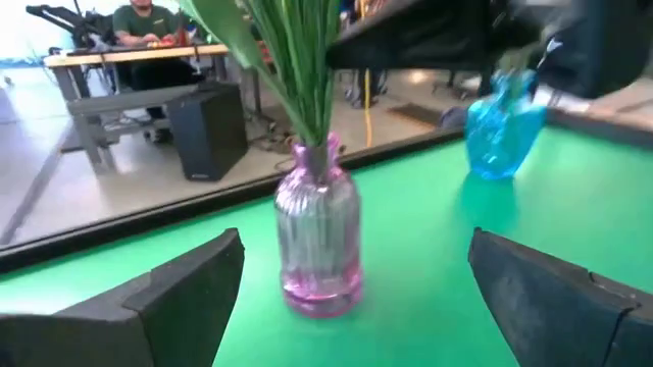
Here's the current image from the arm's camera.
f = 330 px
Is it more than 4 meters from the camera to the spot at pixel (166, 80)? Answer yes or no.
No
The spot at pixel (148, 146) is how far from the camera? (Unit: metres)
3.00 meters
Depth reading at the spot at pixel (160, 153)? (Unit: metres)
2.85 meters
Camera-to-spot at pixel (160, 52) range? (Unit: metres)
2.38 meters
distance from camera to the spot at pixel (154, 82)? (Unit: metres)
2.66 meters
